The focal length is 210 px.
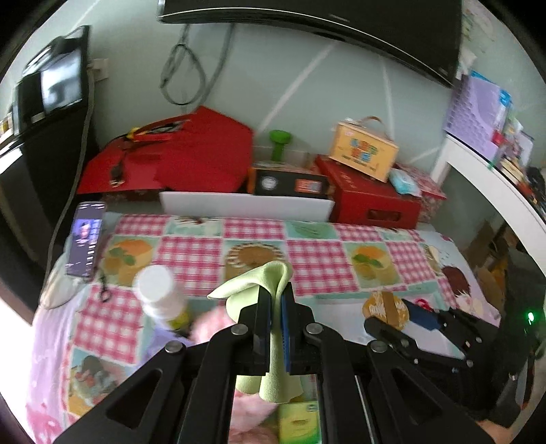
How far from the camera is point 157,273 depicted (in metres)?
0.21

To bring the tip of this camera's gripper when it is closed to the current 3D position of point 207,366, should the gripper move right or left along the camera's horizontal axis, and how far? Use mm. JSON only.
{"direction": "left", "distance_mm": 21}

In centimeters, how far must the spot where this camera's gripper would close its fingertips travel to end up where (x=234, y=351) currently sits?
6.3

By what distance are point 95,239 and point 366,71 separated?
0.88 meters

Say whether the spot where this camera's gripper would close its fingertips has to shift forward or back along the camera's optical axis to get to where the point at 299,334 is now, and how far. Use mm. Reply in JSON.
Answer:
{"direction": "back", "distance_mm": 54}

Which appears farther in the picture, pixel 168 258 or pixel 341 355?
pixel 168 258

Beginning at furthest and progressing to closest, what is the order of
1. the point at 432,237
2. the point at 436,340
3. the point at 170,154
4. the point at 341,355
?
the point at 432,237
the point at 170,154
the point at 436,340
the point at 341,355

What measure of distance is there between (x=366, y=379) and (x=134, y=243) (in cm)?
42.0

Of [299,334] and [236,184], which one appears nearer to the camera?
[299,334]

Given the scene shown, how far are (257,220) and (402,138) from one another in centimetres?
68.9

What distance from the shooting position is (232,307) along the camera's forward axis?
0.404ft

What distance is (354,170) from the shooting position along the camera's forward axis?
0.63 metres

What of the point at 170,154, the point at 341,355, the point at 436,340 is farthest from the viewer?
the point at 170,154

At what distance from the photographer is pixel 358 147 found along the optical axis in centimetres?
56.7

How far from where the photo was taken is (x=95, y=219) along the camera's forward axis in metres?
0.31

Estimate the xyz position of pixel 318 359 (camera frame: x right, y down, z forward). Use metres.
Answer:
(0.017, 0.046, 0.067)

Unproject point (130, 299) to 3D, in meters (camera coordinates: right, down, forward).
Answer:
(-0.230, 0.104, 0.271)

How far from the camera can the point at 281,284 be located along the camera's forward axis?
11.2 cm

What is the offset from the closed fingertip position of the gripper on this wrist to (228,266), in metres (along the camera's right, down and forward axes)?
(-0.074, 0.018, 0.221)

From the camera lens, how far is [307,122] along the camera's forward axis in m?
0.63

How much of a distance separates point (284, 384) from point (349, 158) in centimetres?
64.8

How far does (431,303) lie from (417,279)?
0.07 m

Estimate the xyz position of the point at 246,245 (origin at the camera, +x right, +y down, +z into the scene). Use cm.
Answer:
(-4.7, 1.8, 38.8)

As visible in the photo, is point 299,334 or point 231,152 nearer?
point 299,334

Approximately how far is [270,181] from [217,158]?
12.6 centimetres

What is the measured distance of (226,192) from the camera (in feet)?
1.47

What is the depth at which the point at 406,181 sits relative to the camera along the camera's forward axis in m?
0.57
